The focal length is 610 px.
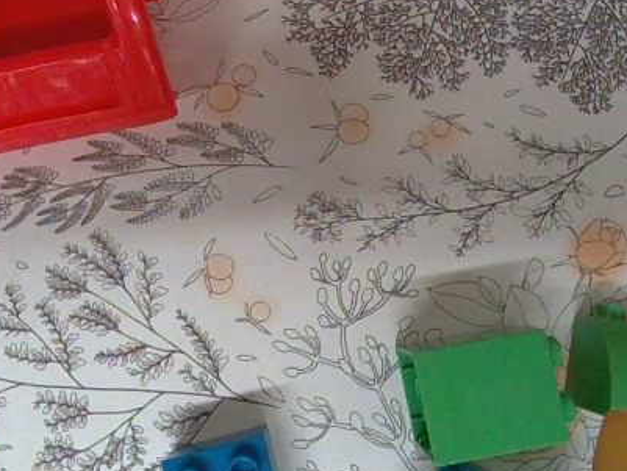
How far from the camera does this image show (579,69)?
0.219 m

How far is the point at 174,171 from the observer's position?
0.695ft

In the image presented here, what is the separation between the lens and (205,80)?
0.216 meters

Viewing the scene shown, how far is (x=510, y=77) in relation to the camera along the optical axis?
0.218 meters

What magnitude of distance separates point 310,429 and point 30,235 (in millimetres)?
117

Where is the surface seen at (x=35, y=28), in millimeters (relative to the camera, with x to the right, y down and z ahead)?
(-102, -75, 215)

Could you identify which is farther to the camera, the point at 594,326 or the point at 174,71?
the point at 174,71

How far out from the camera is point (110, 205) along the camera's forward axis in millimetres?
210

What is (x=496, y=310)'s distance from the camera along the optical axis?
0.208m

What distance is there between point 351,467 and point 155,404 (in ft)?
0.221

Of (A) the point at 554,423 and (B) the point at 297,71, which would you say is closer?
(A) the point at 554,423

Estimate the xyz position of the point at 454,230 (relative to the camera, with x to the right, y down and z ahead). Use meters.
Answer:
(0.048, -0.002, 0.211)

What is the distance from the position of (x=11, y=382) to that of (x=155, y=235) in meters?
0.069

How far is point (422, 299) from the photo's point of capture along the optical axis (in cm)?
20.8

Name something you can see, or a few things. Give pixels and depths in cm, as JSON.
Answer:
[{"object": "green lego", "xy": [483, 396], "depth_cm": 17.3}]

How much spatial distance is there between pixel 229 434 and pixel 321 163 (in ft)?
0.313

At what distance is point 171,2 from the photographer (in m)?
0.219
